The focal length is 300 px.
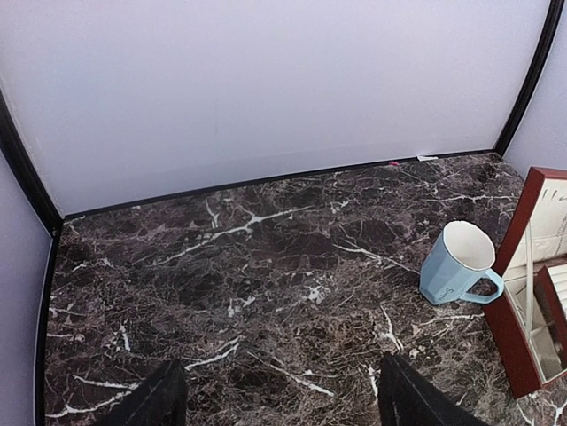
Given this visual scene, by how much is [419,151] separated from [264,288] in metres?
0.523

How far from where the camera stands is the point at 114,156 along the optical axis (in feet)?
1.520

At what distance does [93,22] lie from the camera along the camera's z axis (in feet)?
0.998

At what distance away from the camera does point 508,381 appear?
300 mm

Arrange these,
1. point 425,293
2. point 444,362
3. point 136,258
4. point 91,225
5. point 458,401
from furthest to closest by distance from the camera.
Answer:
point 91,225
point 136,258
point 425,293
point 444,362
point 458,401

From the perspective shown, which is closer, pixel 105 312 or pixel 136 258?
pixel 105 312

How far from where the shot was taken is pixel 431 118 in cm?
61.5

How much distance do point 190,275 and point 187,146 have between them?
22.0cm

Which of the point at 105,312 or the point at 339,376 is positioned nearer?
the point at 339,376

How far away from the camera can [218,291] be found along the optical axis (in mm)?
405

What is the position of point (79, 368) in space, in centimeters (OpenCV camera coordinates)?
(-25.6, 20.1, 30.3)

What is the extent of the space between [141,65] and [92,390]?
0.445m

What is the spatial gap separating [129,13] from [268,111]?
276 millimetres

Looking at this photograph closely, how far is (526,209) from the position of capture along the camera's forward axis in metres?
0.303

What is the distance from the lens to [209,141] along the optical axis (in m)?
0.505

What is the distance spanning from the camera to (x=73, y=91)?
361 mm

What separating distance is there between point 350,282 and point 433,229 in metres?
0.207

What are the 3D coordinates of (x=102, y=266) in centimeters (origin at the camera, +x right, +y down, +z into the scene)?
(-27.0, 8.2, 41.6)

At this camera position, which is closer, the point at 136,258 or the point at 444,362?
the point at 444,362

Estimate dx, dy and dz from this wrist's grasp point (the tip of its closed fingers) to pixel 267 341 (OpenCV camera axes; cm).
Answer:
(-1.4, 10.4, 26.5)

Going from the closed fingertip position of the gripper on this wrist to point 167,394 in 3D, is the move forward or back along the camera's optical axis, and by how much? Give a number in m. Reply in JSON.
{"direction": "back", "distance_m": 0.020}

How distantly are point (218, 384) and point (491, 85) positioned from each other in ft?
2.793

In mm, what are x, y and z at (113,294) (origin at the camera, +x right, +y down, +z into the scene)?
(-234, 115, 386)

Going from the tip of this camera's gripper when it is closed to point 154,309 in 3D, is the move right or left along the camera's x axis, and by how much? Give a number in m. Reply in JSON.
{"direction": "left", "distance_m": 0.167}

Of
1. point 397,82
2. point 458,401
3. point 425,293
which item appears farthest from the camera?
point 397,82

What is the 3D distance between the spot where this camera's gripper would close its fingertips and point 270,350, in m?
0.281

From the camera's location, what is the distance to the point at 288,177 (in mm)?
579
